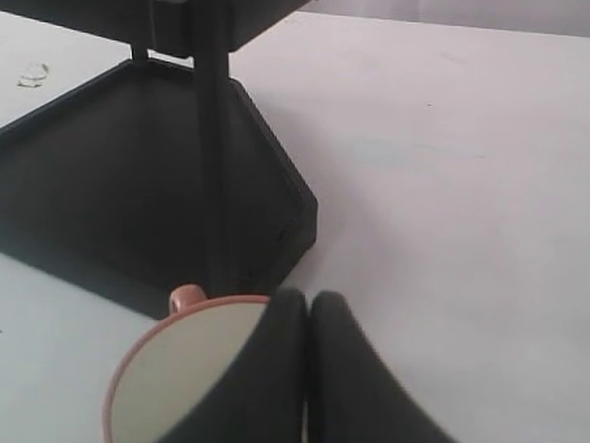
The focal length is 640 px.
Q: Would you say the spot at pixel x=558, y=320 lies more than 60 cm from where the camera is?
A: Nope
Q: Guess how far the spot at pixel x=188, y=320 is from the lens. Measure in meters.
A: 0.233 m
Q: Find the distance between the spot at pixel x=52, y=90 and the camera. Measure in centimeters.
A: 54.3 cm
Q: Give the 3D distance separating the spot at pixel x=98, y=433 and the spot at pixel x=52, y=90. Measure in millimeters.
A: 343 mm
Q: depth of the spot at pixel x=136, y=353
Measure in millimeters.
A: 229 mm
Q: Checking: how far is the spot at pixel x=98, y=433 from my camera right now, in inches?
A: 11.5 in
